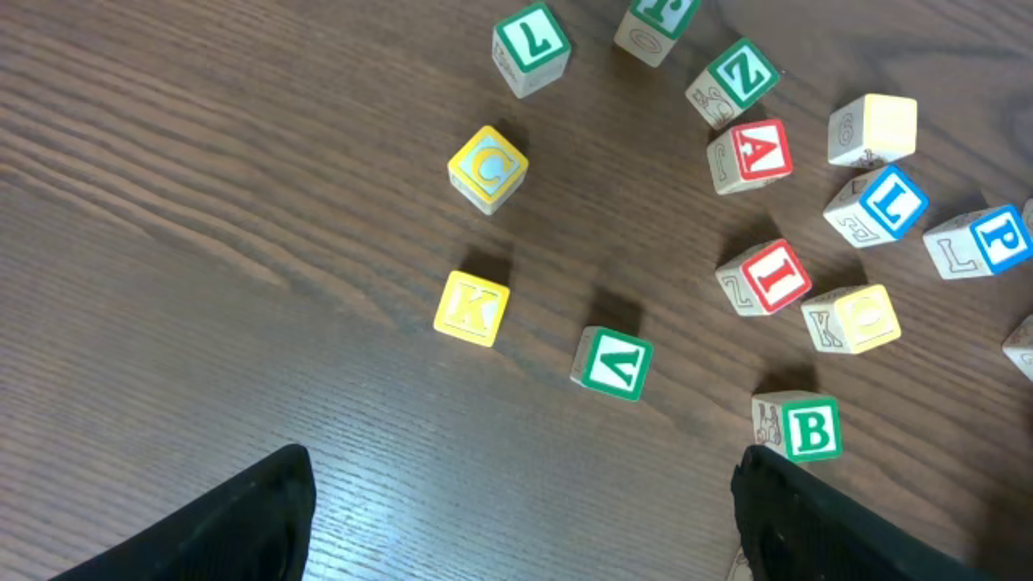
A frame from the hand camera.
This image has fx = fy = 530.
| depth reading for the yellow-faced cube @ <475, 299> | 25.2 cm. |
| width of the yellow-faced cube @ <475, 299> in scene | 3.0 cm. |
